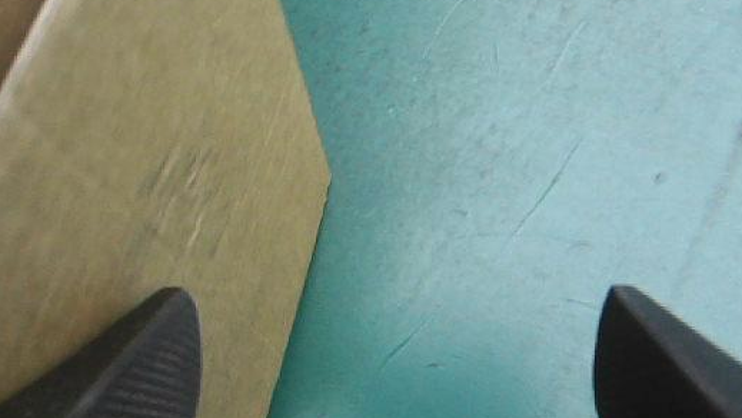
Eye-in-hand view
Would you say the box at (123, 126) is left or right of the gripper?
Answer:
left
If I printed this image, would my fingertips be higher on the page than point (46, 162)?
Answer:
no
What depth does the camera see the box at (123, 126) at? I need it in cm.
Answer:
about 10.5 cm
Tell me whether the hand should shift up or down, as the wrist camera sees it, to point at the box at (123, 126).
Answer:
up
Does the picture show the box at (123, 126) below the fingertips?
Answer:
no
